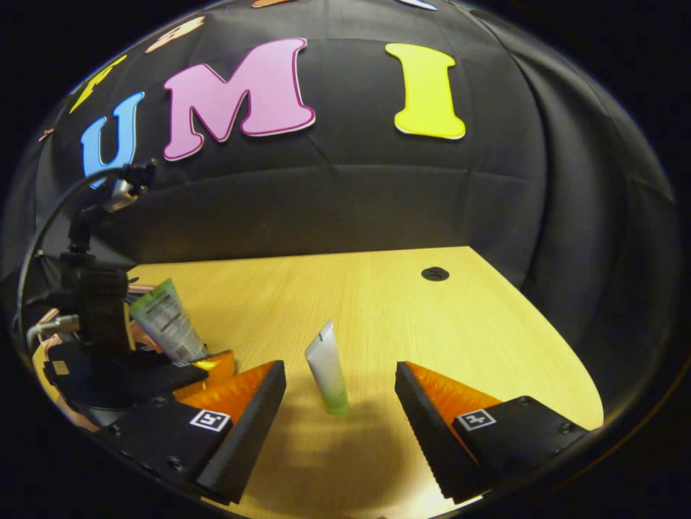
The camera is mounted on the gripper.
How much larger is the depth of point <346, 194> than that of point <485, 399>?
15.3 in
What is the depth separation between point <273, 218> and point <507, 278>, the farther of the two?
3.7 in
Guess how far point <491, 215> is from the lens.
18.9 in
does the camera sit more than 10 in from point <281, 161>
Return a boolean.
True
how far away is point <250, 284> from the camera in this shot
17.8 in
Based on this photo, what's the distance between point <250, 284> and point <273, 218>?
6.9 in
